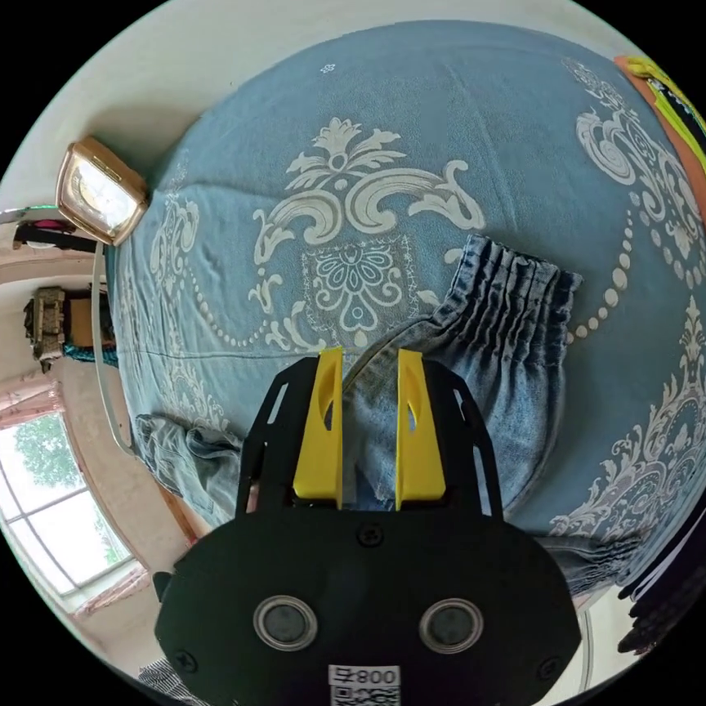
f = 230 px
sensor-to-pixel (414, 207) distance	0.15 m.
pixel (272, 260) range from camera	0.20 m.
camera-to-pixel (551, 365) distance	0.11 m.
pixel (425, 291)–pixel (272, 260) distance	0.14 m.
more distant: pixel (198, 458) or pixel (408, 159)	Pixel (198, 458).
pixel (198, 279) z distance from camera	0.26 m.
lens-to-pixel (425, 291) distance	0.15 m.
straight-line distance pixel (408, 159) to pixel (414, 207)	0.04 m.
